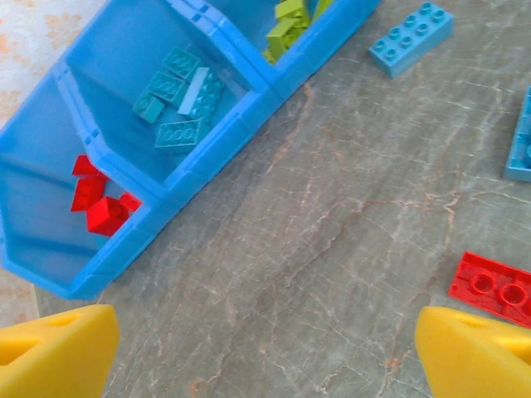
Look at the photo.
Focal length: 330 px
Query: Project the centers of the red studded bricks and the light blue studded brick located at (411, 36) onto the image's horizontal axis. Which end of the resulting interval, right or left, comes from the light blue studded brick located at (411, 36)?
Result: left
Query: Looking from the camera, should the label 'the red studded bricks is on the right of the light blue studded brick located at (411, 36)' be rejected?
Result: no
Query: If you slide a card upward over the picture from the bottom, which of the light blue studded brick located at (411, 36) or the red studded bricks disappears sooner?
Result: the red studded bricks
